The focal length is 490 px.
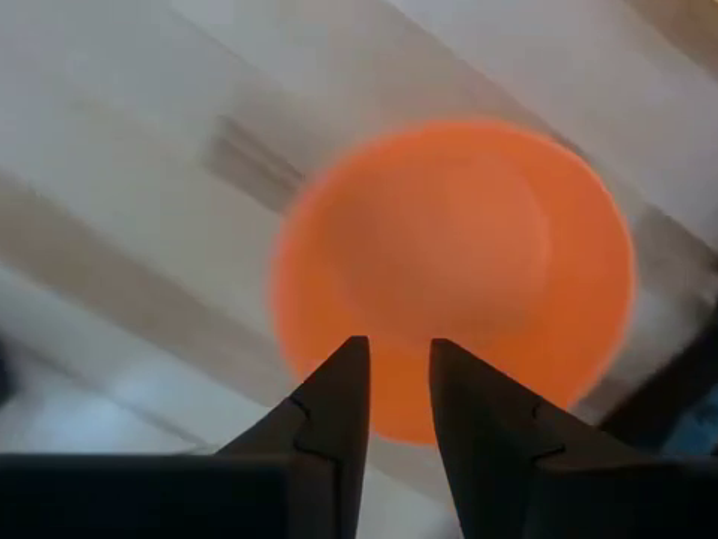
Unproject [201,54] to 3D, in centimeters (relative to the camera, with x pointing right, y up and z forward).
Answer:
(-6.0, 8.1, 18.3)

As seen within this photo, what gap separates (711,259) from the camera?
0.644 feet

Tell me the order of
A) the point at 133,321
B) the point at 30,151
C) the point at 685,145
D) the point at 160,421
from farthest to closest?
the point at 160,421 → the point at 133,321 → the point at 30,151 → the point at 685,145

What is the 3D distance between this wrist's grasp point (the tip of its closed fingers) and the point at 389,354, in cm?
11.0

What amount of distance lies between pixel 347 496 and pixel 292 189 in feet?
0.49

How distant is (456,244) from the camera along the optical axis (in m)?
0.20

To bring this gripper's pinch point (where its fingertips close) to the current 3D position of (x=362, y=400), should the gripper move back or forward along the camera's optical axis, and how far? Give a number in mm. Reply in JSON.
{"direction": "back", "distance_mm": 30}

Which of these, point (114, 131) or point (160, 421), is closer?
point (114, 131)

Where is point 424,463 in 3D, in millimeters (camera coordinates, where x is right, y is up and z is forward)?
(34, -102, 255)

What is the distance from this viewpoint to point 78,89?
0.19 m

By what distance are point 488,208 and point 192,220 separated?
0.412ft

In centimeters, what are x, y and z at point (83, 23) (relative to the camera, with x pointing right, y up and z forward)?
(-10.5, 9.3, 18.2)

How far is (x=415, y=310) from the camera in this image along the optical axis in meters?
0.21

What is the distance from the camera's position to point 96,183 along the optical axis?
20.8 centimetres

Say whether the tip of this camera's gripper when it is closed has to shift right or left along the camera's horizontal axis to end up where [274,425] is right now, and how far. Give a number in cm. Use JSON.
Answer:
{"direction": "left", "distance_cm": 2.1}

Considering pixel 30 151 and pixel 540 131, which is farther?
pixel 30 151

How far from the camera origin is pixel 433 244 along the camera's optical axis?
203 mm

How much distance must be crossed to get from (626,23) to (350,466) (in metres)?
0.17

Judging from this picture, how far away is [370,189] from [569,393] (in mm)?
109

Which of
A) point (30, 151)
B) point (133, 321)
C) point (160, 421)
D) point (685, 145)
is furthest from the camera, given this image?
point (160, 421)

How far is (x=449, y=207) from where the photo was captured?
197 mm

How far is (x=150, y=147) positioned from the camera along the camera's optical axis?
19.9 centimetres

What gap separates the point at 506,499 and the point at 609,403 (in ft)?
0.63

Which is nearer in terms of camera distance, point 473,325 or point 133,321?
point 473,325

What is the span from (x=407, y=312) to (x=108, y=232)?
13.9cm

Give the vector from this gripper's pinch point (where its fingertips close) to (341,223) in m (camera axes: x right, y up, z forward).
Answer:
(-0.017, 0.038, 0.094)

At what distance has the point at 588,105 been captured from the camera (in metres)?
0.18
